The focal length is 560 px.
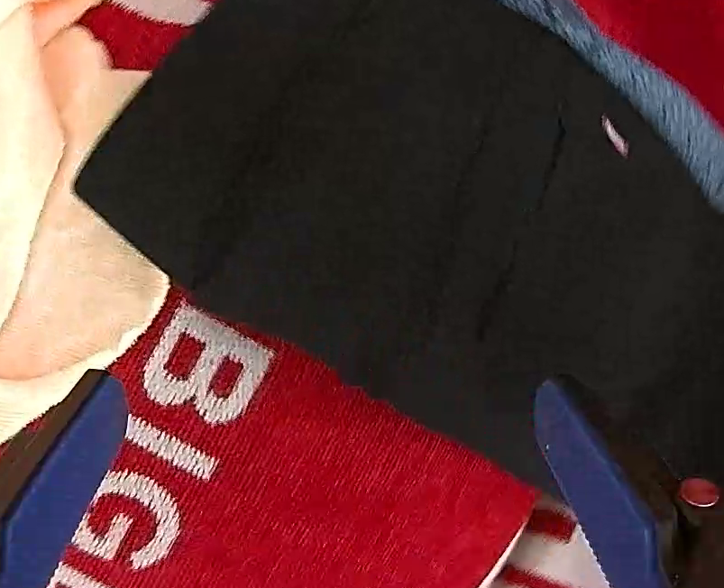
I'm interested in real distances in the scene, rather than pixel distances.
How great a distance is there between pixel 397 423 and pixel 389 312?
0.154 ft

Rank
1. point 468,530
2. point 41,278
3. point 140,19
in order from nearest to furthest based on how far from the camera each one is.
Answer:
1. point 41,278
2. point 140,19
3. point 468,530

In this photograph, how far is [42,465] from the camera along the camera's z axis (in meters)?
0.076

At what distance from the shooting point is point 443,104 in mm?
212

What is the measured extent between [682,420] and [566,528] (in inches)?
3.14

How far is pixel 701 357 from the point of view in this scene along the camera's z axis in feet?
0.838

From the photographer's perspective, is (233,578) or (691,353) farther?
(691,353)

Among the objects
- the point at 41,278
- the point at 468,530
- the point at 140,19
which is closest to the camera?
the point at 41,278

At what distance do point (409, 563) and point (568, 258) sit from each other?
14.5 centimetres

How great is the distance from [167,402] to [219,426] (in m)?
0.020

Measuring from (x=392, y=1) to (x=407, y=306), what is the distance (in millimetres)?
123

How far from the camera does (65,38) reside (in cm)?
16.8

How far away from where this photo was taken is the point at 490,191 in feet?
0.716

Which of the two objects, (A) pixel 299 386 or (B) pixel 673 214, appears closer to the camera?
(A) pixel 299 386

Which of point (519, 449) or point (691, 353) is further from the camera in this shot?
point (691, 353)

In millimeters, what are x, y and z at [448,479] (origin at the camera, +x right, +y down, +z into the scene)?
(36, 77, 219)

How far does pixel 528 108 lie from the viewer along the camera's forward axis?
0.227 meters

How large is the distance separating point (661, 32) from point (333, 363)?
25.8 centimetres

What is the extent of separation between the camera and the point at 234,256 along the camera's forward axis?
0.172m

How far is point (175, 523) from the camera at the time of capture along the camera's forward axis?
176 mm

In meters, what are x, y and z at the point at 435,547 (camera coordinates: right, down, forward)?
(0.031, 0.107, 0.216)

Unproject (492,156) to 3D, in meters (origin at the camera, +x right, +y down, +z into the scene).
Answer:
(0.054, -0.056, 0.220)

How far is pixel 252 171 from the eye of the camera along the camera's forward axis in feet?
0.582
